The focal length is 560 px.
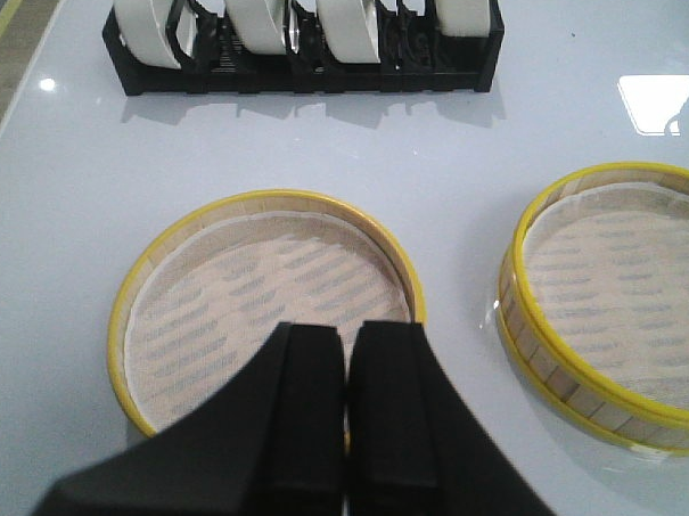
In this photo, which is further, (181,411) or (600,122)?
(600,122)

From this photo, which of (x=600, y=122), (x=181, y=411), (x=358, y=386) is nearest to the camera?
(x=358, y=386)

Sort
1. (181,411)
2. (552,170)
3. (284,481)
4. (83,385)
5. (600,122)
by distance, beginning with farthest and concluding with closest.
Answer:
(600,122)
(552,170)
(83,385)
(181,411)
(284,481)

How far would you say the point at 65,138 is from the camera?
1.899 ft

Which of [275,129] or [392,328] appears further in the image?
[275,129]

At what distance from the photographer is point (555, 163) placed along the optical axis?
551mm

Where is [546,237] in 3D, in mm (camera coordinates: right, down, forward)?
(166, -17, 460)

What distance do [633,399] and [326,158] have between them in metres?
0.343

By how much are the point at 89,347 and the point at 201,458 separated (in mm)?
431

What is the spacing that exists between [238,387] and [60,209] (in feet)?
1.676

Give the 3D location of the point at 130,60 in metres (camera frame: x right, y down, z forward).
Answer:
(-0.226, -0.208, 0.585)

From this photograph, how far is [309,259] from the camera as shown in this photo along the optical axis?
46.6 centimetres

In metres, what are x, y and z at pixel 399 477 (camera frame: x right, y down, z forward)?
(0.007, 0.028, 0.074)

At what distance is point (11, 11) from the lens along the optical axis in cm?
204.2

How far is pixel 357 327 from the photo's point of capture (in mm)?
432

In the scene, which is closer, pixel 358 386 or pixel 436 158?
pixel 358 386

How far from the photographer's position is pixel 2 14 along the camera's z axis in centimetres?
200.6

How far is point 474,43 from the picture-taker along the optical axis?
586 millimetres

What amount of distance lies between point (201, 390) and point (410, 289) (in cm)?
16.6

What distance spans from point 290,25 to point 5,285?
1.260 feet

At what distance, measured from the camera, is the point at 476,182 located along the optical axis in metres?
0.540

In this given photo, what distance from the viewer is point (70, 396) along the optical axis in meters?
0.434

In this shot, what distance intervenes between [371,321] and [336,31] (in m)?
0.497
